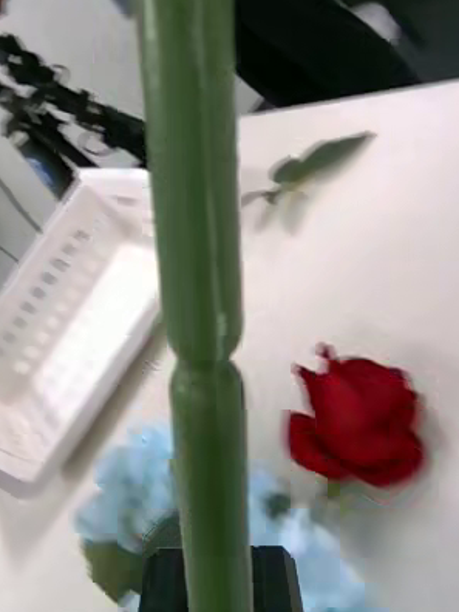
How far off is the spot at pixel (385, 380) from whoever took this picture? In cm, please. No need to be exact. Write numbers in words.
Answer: thirty-six centimetres
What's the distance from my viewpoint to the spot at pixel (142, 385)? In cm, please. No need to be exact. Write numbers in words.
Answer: sixty-six centimetres
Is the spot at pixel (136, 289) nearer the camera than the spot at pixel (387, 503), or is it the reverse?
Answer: the spot at pixel (387, 503)
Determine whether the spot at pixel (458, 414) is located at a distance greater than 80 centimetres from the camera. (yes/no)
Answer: no
